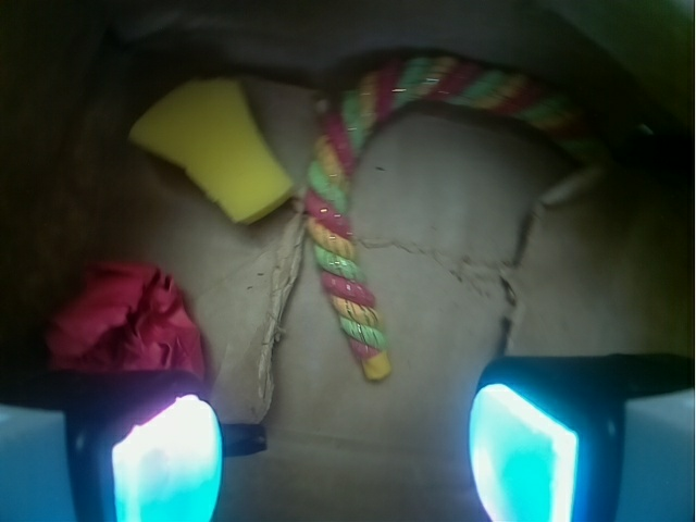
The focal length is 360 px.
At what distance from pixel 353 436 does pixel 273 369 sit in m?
0.046

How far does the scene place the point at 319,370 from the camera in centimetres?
15.8

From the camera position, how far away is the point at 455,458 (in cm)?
15.8

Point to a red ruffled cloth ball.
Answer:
(126,320)

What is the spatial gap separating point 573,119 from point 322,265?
133 millimetres

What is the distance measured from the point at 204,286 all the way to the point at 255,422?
6.3cm

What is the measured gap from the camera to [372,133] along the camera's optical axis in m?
0.173

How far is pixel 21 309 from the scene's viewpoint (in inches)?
5.35

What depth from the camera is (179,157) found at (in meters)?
0.133

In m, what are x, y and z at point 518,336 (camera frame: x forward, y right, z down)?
(0.169, 0.090, 0.034)

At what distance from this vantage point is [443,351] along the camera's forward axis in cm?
16.5

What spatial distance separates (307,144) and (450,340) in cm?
11.2

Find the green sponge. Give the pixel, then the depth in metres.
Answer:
[219,146], 0.135 metres

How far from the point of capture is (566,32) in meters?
0.121

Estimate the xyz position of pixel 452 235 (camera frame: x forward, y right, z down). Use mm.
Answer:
(172, 59, -15)

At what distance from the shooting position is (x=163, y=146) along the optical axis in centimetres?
13.2
